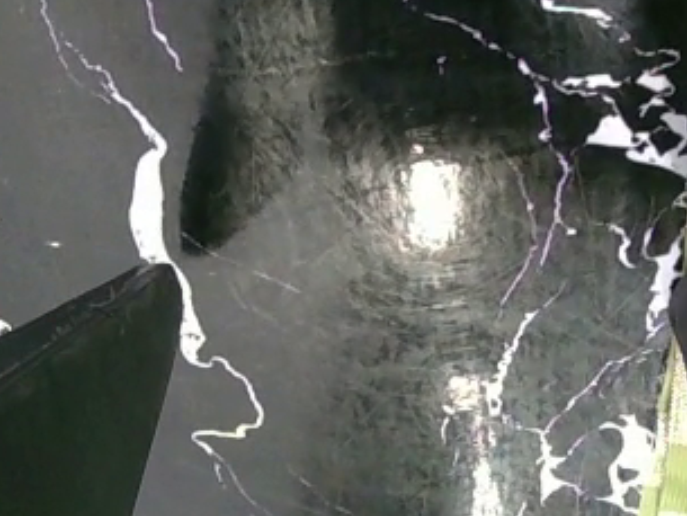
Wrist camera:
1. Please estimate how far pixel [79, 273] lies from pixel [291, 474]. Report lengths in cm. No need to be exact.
I'd say 6 centimetres.
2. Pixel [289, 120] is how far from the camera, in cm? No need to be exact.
About 14 centimetres.
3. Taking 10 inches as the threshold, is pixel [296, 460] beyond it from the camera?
no
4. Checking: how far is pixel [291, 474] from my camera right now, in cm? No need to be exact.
It's about 19 centimetres away.
